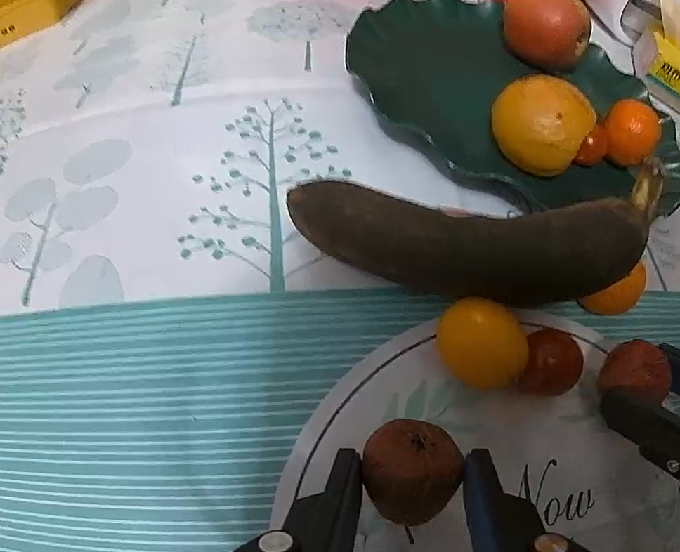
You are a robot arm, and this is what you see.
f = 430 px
Operator: please estimate depth for the spot at (90, 491)
A) 13cm
B) 8cm
Robot: A
Operator: From where the camera is, is the spot at (55, 432) the more distant one compared to the spot at (157, 137)?
A) Yes
B) No
Robot: B
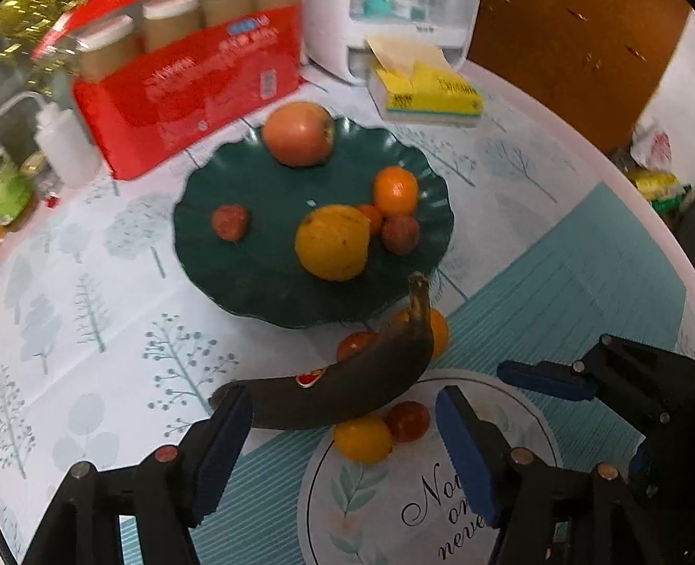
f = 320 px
Operator: please estimate depth for the spot at (266, 330)
A) 48cm
B) 23cm
C) 33cm
Robot: B
Operator: From where the camera is, is the spot at (69, 271) the more distant one compared to the spot at (401, 486)?
A) No
B) Yes
Robot: B
